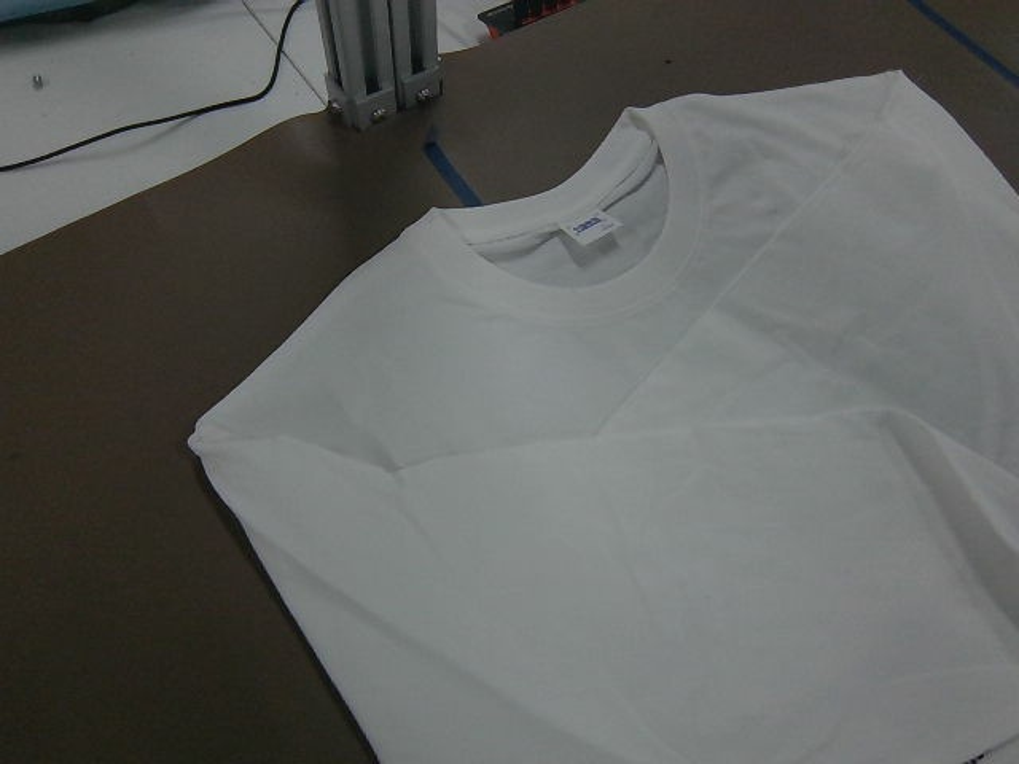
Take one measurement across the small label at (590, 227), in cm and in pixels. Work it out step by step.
True size ≈ 2.9 cm
Endpoints: (571, 235), (614, 218)
Apparent size = sqrt((614 - 571)^2 + (235 - 218)^2) = 46 px
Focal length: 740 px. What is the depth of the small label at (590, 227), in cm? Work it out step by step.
Depth = focal length * true size / apparent size = 740 * 2.9 / 46 = 46.7 cm
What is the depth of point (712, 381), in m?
0.40
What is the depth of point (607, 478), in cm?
37.2
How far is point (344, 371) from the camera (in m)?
0.39
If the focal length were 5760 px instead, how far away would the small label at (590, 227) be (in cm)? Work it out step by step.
Depth = focal length * true size / apparent size = 5760 * 2.9 / 46 = 363.1 cm
